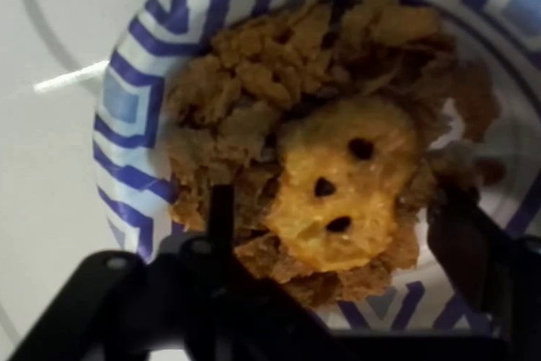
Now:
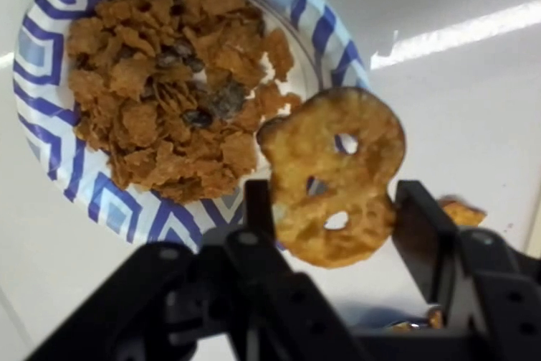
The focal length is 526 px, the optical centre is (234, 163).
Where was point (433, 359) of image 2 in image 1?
on the gripper
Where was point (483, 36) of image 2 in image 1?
out of view
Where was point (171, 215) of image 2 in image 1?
hidden
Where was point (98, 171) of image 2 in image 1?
hidden
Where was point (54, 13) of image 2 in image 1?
[155, 47]
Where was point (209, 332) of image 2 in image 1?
on the gripper
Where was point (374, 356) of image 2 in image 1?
on the gripper
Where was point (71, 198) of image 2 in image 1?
hidden
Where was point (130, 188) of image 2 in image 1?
hidden
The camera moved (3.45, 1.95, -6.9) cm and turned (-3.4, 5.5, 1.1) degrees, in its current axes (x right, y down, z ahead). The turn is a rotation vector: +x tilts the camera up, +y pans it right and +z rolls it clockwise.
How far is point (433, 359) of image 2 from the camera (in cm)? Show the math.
In image 1: it moves with the camera, so can't triangulate
Estimated depth ≈ 9.1 cm
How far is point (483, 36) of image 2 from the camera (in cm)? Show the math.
In image 1: out of view, so can't triangulate
Estimated depth ≈ 20.9 cm
